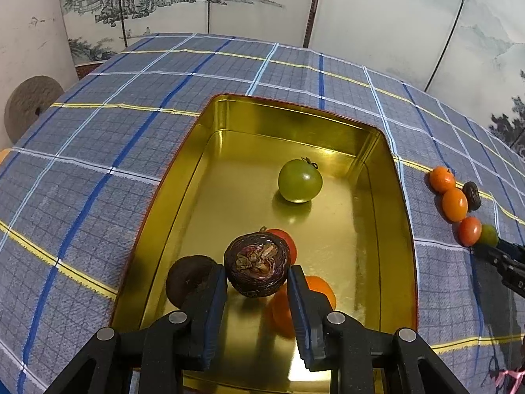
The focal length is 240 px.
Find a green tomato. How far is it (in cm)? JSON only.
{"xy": [299, 177], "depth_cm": 18.9}
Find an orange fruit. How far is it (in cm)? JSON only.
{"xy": [441, 179], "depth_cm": 22.5}
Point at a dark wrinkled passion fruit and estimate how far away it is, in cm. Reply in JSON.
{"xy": [187, 276], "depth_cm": 13.6}
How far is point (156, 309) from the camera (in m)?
0.149
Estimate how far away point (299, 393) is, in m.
0.126
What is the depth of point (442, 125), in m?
0.353
